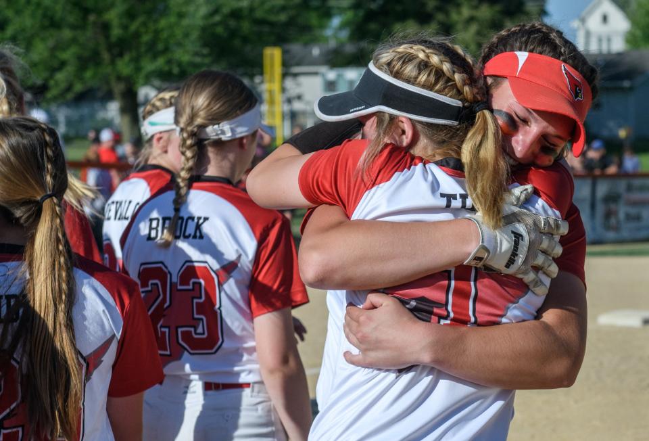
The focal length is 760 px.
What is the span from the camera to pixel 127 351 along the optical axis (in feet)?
6.66

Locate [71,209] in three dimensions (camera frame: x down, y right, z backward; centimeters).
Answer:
(-4, -95, -284)

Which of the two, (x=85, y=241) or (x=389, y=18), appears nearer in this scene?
(x=85, y=241)

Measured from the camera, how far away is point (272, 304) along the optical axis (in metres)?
2.71

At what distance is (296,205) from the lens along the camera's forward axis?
2.01 m

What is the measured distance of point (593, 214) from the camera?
1570cm

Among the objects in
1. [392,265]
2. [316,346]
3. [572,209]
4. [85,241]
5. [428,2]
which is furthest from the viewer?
[428,2]

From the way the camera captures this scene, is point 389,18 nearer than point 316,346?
No

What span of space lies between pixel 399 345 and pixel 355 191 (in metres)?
0.38

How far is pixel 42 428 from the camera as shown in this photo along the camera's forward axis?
1858 mm

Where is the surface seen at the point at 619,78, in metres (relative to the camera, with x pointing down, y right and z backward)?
(-10.93, 22.67, -58.19)

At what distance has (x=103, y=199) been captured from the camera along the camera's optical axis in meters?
5.13

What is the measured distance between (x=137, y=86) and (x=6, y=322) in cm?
3121

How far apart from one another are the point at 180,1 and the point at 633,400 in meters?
28.3

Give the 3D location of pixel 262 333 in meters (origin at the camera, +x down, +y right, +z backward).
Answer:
(0.40, -0.22, -2.69)

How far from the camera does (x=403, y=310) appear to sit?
5.84ft

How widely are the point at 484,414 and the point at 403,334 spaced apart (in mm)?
317

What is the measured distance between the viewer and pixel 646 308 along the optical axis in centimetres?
966

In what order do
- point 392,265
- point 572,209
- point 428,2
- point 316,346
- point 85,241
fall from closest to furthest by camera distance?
point 392,265 → point 572,209 → point 85,241 → point 316,346 → point 428,2

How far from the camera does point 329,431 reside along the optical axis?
1865mm

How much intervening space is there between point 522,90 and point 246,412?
1495 millimetres

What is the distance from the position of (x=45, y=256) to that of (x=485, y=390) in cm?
113

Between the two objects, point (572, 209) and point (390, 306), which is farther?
point (572, 209)
